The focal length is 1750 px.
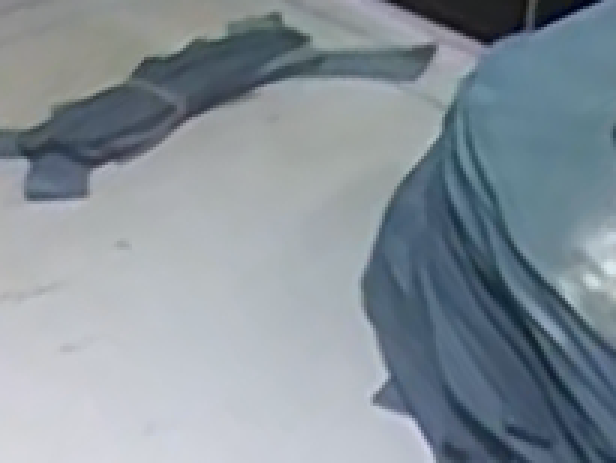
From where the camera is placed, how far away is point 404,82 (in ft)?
2.93

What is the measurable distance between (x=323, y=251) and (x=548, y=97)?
11.6cm

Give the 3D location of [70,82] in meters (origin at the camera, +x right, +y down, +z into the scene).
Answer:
(-0.120, -0.076, 0.888)

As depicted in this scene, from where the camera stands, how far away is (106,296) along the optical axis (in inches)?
27.50

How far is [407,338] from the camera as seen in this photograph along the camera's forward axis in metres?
0.67

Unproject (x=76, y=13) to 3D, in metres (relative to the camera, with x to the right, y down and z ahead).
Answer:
(-0.124, -0.118, 0.943)

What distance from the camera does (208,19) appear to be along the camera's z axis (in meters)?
0.93

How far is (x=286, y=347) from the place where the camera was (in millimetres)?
678

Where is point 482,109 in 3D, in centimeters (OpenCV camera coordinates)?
(7.0, -4.9, 73.3)

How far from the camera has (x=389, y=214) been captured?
732 mm

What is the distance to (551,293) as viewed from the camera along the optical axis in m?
0.65

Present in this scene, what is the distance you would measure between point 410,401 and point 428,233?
0.271 feet

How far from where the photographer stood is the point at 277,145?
0.82 m

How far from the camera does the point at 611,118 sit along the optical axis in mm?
767

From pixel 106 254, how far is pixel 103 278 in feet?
0.07

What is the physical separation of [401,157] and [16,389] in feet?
0.83
